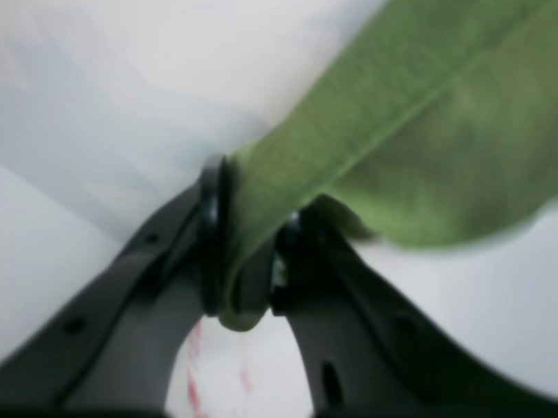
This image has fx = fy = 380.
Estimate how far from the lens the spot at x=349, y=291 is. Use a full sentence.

The distance between the lens and the spot at x=349, y=291 is 7.2 cm.

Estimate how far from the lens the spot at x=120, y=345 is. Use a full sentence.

The distance between the lens and the spot at x=120, y=345 is 6.1 cm.

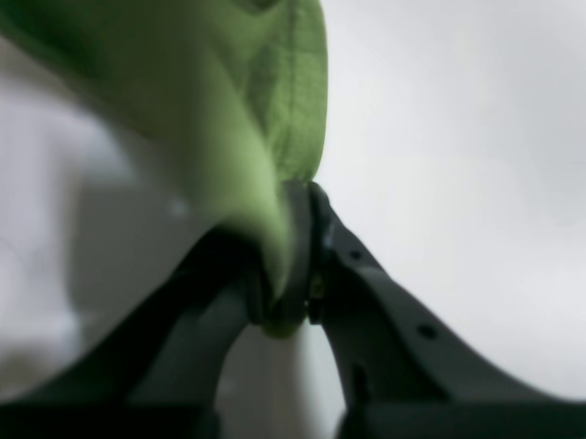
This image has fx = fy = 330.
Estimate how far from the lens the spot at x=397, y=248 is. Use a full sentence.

The distance between the lens and the spot at x=397, y=248 is 13.2 cm.

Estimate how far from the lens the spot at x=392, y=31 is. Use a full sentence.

The distance between the lens and the spot at x=392, y=31 is 16.2 cm.

